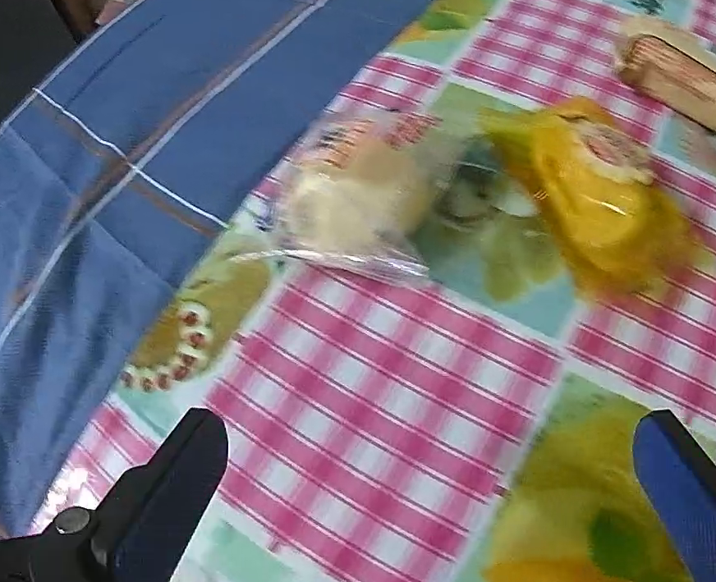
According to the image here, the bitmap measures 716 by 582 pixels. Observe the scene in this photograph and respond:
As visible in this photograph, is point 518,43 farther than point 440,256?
Yes

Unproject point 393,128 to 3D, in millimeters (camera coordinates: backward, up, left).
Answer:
(-195, 65, -13)

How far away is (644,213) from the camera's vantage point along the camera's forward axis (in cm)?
16.7

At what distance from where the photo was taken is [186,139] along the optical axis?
285mm

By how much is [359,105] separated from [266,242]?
96 mm

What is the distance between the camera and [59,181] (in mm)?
290

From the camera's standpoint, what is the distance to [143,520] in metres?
0.075

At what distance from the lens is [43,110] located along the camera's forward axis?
1.103ft

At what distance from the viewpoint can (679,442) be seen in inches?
3.34

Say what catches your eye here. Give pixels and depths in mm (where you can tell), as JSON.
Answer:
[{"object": "clear-wrapped bun", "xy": [352, 198]}, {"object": "yellow packet", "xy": [594, 194], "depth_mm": 174}]

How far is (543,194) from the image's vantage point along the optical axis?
20.0 centimetres

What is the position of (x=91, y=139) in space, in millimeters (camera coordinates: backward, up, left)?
(-303, 100, 187)

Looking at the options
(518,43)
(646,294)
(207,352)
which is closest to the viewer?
(646,294)

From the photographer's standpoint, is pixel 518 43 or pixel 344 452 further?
pixel 518 43

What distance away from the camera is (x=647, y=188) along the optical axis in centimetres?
16.6

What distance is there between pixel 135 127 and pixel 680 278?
1.075 feet

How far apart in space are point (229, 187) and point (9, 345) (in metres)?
0.159

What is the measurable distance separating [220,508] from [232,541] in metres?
0.015
